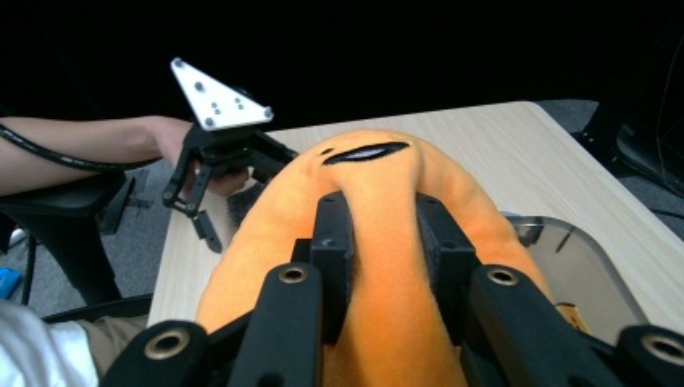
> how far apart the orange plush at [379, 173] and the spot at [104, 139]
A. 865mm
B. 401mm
B.
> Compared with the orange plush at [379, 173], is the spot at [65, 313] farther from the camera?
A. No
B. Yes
B.
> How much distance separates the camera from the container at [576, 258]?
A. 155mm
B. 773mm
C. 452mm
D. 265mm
D.
